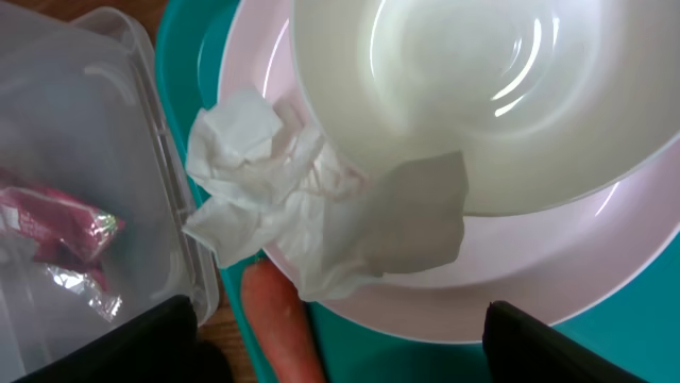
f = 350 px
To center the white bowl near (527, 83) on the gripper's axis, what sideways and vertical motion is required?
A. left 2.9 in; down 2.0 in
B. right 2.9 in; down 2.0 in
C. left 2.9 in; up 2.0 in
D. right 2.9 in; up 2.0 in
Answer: D
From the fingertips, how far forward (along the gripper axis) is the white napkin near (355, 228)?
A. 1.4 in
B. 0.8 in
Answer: B
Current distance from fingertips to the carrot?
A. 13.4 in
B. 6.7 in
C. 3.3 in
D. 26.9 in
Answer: C
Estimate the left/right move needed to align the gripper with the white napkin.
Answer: right 0.2 in
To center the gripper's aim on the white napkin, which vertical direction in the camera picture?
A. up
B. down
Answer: A
